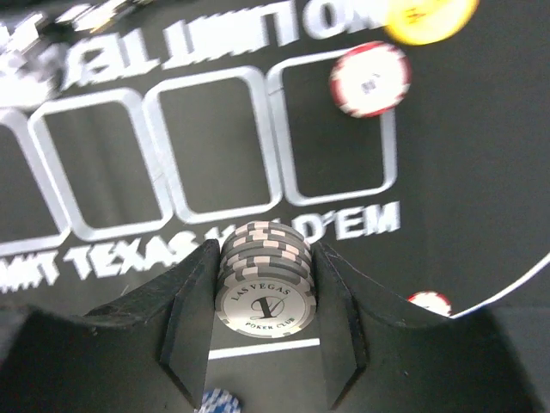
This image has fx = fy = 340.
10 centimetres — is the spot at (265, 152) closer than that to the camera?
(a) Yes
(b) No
b

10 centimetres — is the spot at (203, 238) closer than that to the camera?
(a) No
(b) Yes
a

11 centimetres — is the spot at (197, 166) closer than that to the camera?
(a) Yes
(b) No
b

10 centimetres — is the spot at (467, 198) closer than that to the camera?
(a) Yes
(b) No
b

